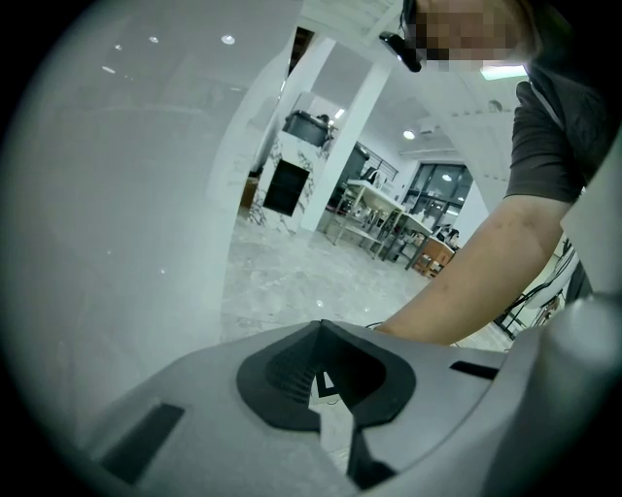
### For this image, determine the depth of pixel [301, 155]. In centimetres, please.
Maybe 106.6 centimetres.

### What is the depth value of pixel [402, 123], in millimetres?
About 4387 millimetres.

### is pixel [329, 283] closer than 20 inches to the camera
No.

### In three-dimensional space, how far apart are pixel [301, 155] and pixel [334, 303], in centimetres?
Roughly 109.9 centimetres in a straight line.

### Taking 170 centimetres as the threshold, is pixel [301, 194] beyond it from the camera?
No.

